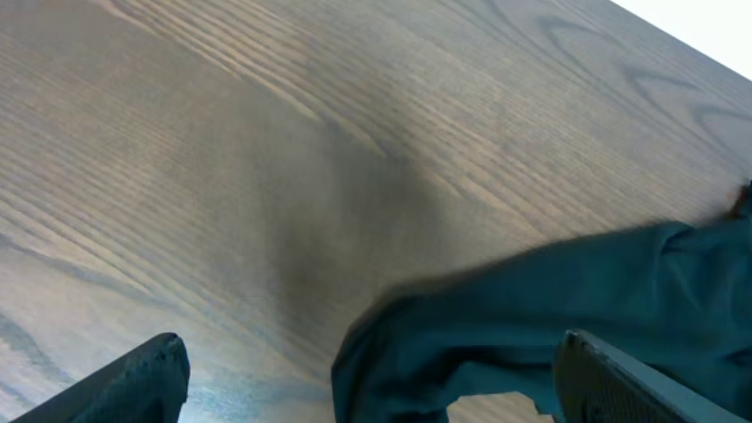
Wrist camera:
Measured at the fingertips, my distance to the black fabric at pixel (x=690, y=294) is 40 cm.
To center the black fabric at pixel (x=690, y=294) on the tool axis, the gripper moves 27 cm to the right and 17 cm down.
